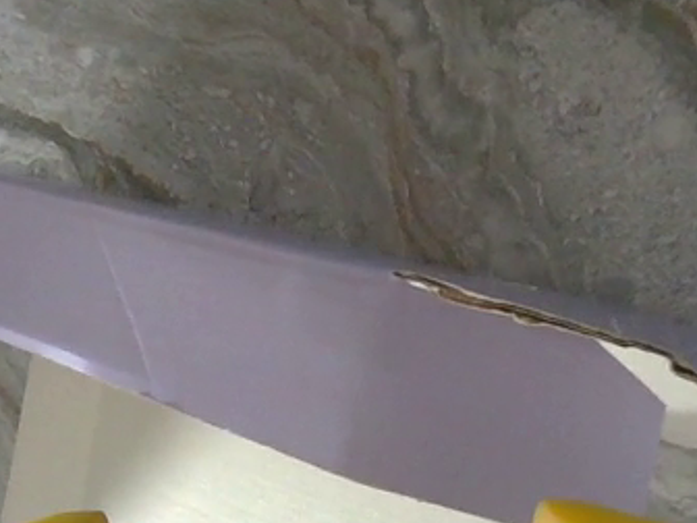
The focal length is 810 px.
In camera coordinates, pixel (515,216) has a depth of 284 mm.
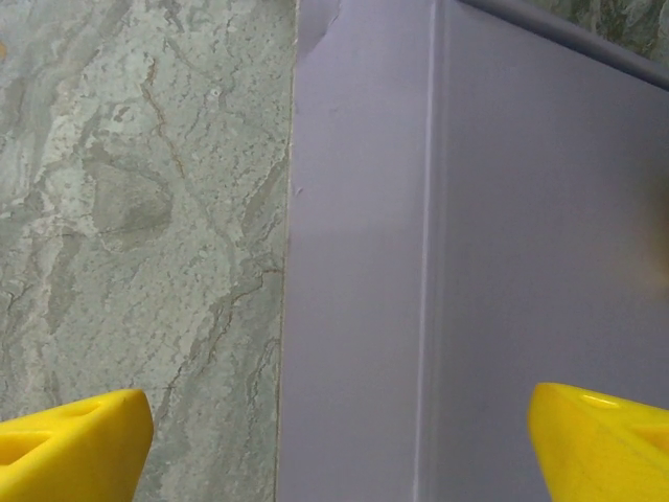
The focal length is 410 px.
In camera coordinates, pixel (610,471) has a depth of 68 mm.
